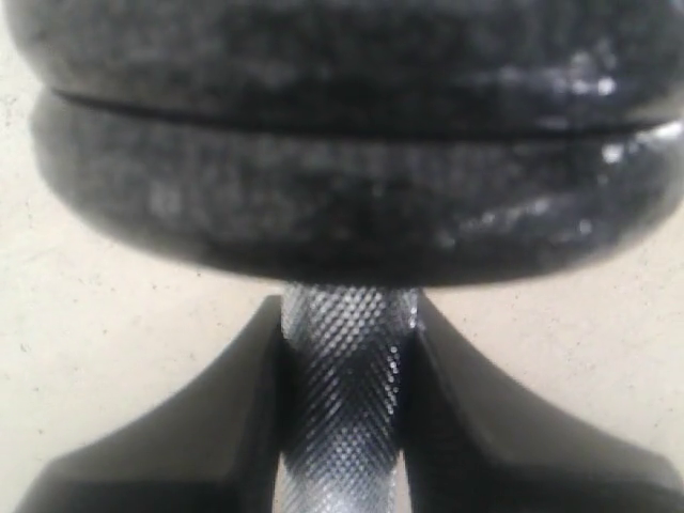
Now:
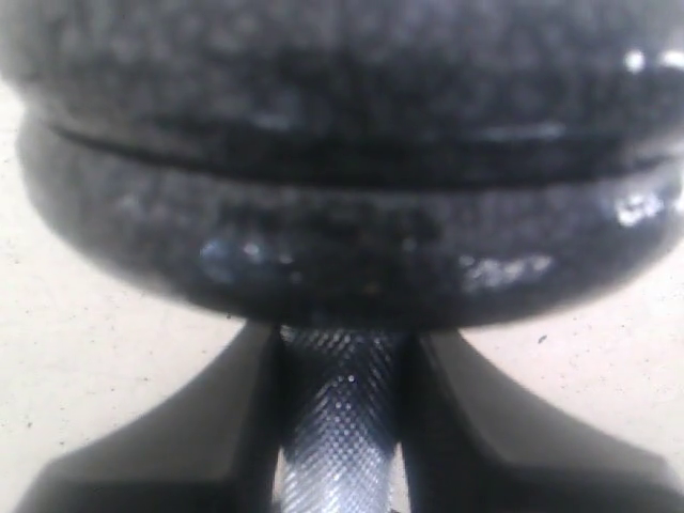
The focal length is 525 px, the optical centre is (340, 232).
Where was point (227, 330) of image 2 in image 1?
hidden
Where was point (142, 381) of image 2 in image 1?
hidden
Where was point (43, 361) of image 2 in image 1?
hidden
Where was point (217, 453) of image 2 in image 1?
on the gripper
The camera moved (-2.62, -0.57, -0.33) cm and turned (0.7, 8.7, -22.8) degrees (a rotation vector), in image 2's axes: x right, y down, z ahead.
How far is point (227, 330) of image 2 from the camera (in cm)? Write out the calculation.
In image 1: hidden, so can't triangulate
Depth by eye ≈ 18.3 cm
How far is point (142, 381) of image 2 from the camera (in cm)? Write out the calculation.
In image 1: hidden, so can't triangulate
Depth by eye ≈ 17.6 cm
